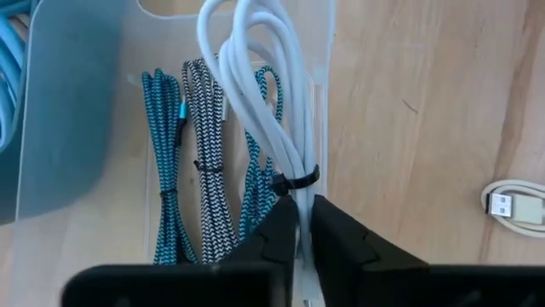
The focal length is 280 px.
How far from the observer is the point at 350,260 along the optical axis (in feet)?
0.204

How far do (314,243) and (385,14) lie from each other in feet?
0.551

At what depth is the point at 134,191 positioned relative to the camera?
0.206 metres

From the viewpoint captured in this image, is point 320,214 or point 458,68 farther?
point 458,68

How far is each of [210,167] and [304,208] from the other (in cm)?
9.3

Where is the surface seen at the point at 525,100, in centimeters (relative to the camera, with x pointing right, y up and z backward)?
(15.4, 3.4, -16.8)

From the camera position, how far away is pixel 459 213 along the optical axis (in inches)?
6.65

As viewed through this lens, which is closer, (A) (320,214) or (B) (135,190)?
(A) (320,214)

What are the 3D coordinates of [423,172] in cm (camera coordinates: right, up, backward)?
(9.4, -1.0, -17.4)

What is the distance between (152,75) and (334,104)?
0.454 ft

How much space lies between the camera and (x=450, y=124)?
0.569 ft

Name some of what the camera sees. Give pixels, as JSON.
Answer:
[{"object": "clear bin", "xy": [77, 119]}, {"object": "bundled white cable", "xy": [265, 94]}]

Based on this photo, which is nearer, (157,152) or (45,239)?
(157,152)

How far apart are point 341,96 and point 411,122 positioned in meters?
0.048

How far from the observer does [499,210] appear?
157 millimetres

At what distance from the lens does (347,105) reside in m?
0.185

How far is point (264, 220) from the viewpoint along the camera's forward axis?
0.270 feet

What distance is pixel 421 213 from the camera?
0.172 metres
